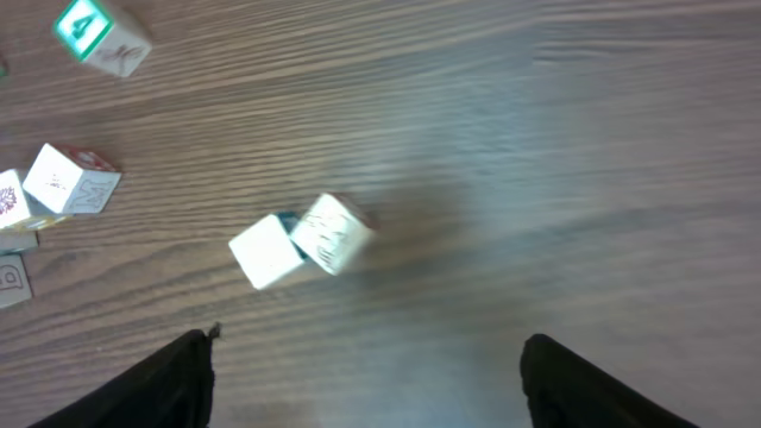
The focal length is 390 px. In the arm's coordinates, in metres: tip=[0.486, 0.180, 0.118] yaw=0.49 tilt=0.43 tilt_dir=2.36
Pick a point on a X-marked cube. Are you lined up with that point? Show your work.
X-marked cube: at (265, 251)
Spot straight below the gripper: (407, 270)
Gap right in the image ≈ -0.070 m
Gap up in the image ≈ 0.013 m
Image right, in the arm's axes = (cos(yaw), sin(yaw)) = (cos(0.49), sin(0.49)) = (0.882, 0.471)
Image up, in the arm's axes = (-sin(yaw), cos(yaw)) = (-0.471, 0.882)
Move = gap right · image right + gap up · image up = -0.070 · (0.882, 0.471) + 0.013 · (-0.471, 0.882) = (-0.068, -0.022) m
New position = tip + move = (0.486, 0.180) + (-0.068, -0.022) = (0.418, 0.158) m
Length of the move = √((-0.068)² + (-0.022)²) = 0.071 m
Lined up (within 0.02 m)? 0.071 ≥ 0.02, so no
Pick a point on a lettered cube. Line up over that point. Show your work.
Lettered cube: at (334, 231)
Spot straight below the gripper: (407, 270)
Gap right in the image ≈ -0.034 m
Gap up in the image ≈ 0.024 m
Image right, in the arm's axes = (cos(yaw), sin(yaw)) = (cos(0.49), sin(0.49)) = (0.882, 0.471)
Image up, in the arm's axes = (-sin(yaw), cos(yaw)) = (-0.471, 0.882)
Move = gap right · image right + gap up · image up = -0.034 · (0.882, 0.471) + 0.024 · (-0.471, 0.882) = (-0.041, 0.005) m
New position = tip + move = (0.486, 0.180) + (-0.041, 0.005) = (0.445, 0.185) m
Length of the move = √((-0.041)² + 0.005²) = 0.041 m
Lined up already (within 0.02 m)? 0.041 ≥ 0.02, so no
